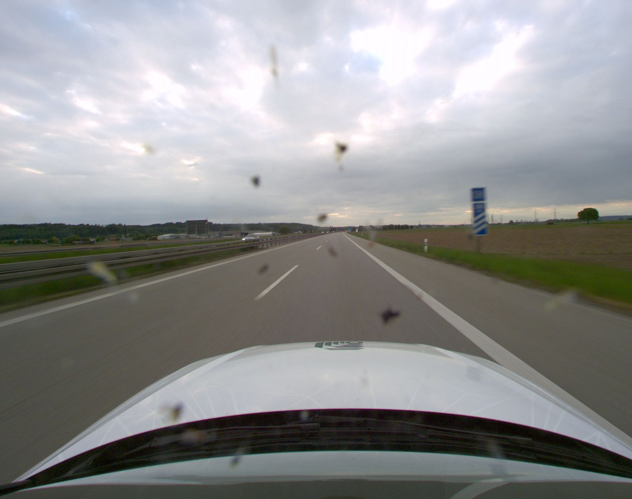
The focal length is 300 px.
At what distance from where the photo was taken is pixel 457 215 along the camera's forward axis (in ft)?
44.0

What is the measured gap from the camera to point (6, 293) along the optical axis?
24.2 feet

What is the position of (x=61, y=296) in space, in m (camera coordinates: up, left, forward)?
(-1.11, 6.11, 7.66)

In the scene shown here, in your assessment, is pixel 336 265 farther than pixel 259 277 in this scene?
Yes

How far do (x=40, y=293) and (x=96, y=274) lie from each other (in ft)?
7.51

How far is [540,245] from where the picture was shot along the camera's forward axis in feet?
136

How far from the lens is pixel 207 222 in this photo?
179 feet

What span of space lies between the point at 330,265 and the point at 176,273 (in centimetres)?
607

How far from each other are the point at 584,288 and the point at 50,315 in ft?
35.9

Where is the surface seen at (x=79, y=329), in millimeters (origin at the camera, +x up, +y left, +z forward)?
(-1235, 3714, 5031)

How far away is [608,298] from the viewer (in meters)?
5.74

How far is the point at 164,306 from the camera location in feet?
21.1

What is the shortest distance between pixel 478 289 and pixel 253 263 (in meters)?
10.4

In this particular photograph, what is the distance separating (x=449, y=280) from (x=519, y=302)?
269 cm

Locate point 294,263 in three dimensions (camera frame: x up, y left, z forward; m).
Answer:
(-0.64, 0.98, 14.35)

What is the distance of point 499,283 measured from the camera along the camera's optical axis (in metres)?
8.06

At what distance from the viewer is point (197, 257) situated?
56.7ft

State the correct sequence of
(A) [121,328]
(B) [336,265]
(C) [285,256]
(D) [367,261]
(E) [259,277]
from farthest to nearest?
1. (C) [285,256]
2. (D) [367,261]
3. (B) [336,265]
4. (E) [259,277]
5. (A) [121,328]

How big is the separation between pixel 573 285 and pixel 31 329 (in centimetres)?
1076

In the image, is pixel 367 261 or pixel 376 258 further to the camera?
pixel 376 258

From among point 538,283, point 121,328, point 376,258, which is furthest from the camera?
point 376,258

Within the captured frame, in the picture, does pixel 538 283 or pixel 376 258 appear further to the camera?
pixel 376 258

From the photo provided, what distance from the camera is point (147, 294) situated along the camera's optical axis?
25.6 ft
